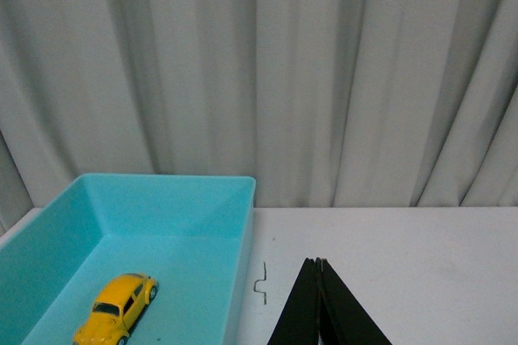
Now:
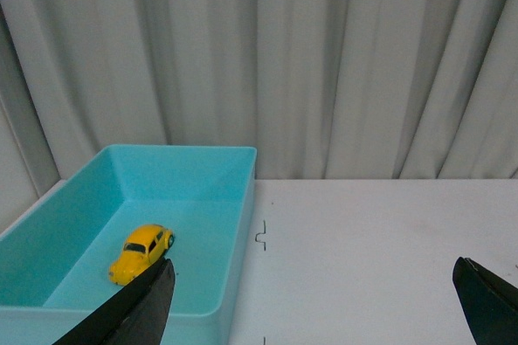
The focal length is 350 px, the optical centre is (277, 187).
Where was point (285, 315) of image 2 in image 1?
out of view
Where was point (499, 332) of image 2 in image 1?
on the gripper
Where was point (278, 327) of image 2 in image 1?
out of view
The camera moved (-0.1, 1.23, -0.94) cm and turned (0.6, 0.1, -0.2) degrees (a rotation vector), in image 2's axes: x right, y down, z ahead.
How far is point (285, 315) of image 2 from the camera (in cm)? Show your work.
Match in image 1: out of view, so can't triangulate
Depth ≈ 39.8 cm
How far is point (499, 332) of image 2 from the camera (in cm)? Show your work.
Match in image 1: it moves with the camera, so can't triangulate
Depth ≈ 8.3 cm
